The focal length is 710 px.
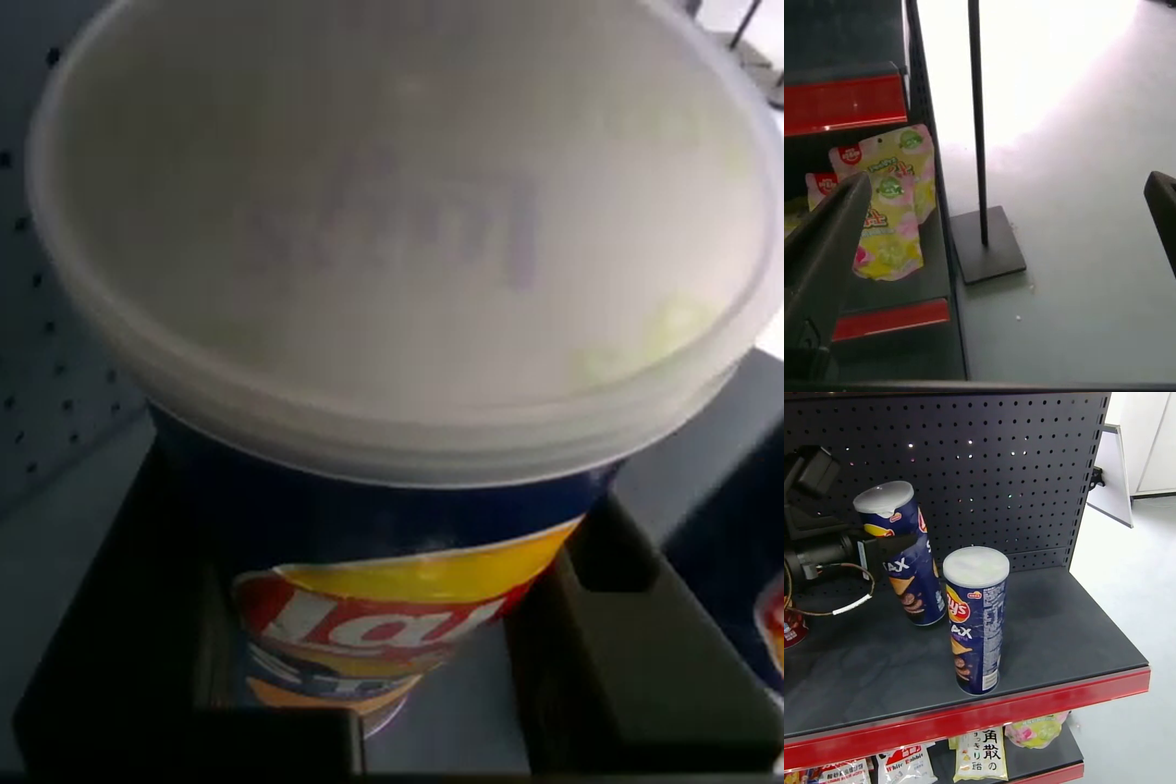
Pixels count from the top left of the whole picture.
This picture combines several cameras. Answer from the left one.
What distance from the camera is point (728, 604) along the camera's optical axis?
7.22 inches

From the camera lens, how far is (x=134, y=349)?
0.177ft

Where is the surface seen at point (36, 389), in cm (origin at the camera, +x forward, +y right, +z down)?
(29.0, -15.2, -0.1)

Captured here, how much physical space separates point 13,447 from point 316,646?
26.1 centimetres

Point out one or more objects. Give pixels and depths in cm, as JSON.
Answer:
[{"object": "lid", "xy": [412, 218], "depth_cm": 5.8}]

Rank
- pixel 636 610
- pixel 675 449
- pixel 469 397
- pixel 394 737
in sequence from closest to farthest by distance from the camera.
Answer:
pixel 469 397 < pixel 636 610 < pixel 394 737 < pixel 675 449

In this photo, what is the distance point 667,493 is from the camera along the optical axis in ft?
1.215

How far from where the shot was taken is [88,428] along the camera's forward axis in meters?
0.331

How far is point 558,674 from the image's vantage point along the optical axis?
0.080 m

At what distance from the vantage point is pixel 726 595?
18.3cm

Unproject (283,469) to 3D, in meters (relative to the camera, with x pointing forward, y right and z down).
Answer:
(0.057, -0.009, 0.006)

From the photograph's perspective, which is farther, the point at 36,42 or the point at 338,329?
the point at 36,42

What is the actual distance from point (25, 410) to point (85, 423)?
0.131ft

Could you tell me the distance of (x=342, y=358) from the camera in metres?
0.054

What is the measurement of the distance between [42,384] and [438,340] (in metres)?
0.281

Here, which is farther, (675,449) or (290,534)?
(675,449)

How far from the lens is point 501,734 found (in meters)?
0.278

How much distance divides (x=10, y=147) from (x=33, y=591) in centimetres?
17.9
